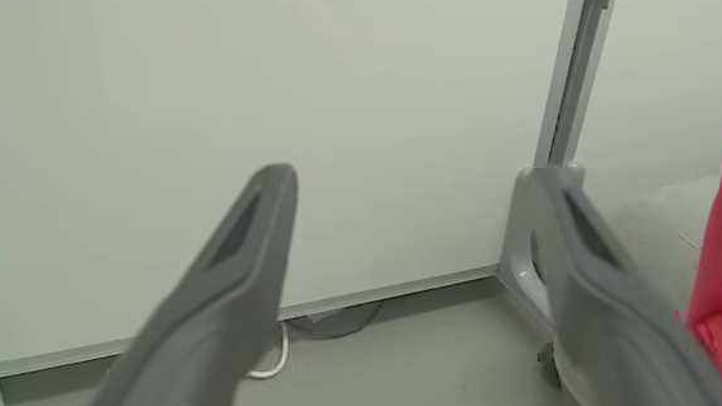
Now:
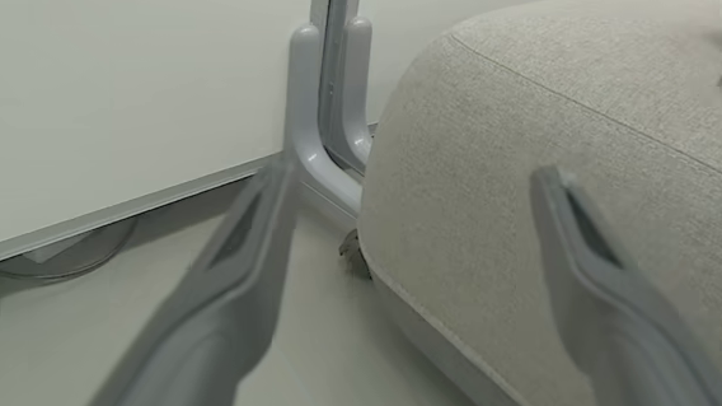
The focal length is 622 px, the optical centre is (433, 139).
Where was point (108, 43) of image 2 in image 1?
[390, 175]
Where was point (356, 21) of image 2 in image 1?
[571, 168]
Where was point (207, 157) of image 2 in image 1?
[442, 262]
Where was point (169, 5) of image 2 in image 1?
[434, 151]
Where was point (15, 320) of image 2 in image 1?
[297, 362]
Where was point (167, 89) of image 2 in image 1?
[422, 209]
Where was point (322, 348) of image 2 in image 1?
out of view
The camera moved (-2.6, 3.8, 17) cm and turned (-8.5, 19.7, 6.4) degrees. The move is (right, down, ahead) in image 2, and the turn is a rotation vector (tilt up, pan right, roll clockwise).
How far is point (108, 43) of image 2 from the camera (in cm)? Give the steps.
Match in image 1: (390, 175)
Lens distortion: small
With the camera's turn undone = (390, 175) rotated by (8.5, -19.7, -6.4) degrees = (160, 99)
Parallax in y = 99 - 43 = 56 px
Pixels from centre = 99 - 139 = -40 px
Depth = (focal length × move down - pixels from centre × move ahead) / parallax = (622 × 3.8 - (-40) × 17) / 56 = (2363.6 - (-680)) / 56 = 3043.6 / 56 = 54.4 cm
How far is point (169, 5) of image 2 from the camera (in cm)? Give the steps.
Match in image 1: (434, 151)
Lens distortion: small
With the camera's turn undone = (434, 151) rotated by (8.5, -19.7, -6.4) degrees = (207, 68)
Parallax in y = 68 - 5 = 63 px
Pixels from centre = 68 - 139 = -71 px
Depth = (focal length × move down - pixels from centre × move ahead) / parallax = (622 × 3.8 - (-71) × 17) / 63 = (2363.6 - (-1207)) / 63 = 3570.6 / 63 = 56.7 cm
